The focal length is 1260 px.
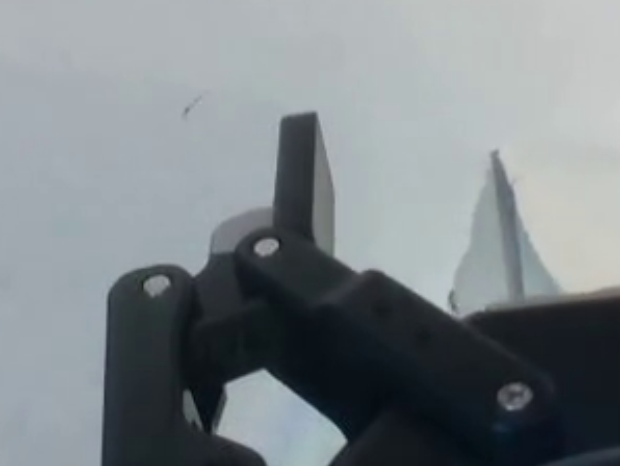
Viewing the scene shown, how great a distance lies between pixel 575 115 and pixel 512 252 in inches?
3.85

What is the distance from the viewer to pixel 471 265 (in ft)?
2.307

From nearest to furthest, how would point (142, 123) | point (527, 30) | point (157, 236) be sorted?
point (527, 30) → point (142, 123) → point (157, 236)

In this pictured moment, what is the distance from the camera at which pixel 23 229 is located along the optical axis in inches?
27.39

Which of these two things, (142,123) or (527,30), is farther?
(142,123)

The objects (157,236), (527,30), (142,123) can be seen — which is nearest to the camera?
(527,30)

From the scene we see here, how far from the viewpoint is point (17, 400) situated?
795mm

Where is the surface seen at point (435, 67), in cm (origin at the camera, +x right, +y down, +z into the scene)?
(6.1, -8.0, 61.4)

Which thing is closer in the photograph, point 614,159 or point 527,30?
point 527,30

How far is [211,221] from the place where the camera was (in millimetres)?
686

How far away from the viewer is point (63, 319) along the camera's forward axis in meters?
0.743

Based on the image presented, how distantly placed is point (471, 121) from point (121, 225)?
0.198m

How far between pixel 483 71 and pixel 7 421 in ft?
1.283

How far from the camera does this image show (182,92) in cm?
62.9

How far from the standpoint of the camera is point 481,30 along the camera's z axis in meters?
0.598

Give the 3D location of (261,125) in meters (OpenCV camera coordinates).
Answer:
(-0.024, -0.054, 0.642)

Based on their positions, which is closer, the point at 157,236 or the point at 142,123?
the point at 142,123

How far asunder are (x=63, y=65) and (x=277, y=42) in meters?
0.104

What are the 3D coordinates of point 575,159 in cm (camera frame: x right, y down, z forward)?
(13.7, -3.8, 64.9)

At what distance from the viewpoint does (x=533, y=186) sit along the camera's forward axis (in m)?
0.661

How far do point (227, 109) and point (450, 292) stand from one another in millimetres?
174

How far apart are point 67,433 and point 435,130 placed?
1.096ft

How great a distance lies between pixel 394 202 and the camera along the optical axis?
0.673m
